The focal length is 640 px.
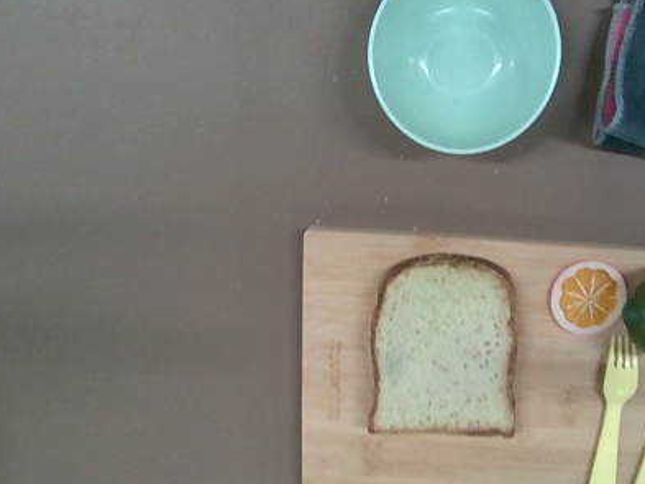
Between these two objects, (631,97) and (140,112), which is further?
(140,112)

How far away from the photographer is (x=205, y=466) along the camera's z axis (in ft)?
1.820

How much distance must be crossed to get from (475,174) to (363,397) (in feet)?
0.647

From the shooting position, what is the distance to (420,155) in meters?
0.471

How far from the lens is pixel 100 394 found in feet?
1.821

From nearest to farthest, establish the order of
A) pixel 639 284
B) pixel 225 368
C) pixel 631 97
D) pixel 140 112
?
pixel 631 97 → pixel 639 284 → pixel 140 112 → pixel 225 368

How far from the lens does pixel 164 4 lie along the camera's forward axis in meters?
0.479

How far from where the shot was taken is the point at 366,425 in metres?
0.511

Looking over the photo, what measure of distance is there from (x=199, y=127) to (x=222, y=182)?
0.043m

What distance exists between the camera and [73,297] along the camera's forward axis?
21.24 inches

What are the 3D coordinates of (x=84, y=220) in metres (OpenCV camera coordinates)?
(-0.183, -0.015, 0.523)

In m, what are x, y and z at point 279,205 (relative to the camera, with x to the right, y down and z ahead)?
(-0.031, -0.027, 0.496)

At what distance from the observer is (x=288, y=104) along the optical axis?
479mm

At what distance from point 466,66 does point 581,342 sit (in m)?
0.223

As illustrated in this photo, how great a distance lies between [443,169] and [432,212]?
33 millimetres

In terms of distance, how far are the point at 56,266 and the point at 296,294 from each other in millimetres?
193

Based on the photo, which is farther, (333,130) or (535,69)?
(333,130)

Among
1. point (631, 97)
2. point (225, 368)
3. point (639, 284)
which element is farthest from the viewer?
point (225, 368)

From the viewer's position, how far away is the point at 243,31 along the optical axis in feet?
1.553

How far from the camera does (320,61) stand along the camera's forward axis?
1.539ft

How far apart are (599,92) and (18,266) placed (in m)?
0.468

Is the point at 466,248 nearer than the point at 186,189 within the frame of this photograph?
Yes

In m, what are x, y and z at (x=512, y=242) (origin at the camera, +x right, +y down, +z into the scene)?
(0.142, 0.000, 0.462)
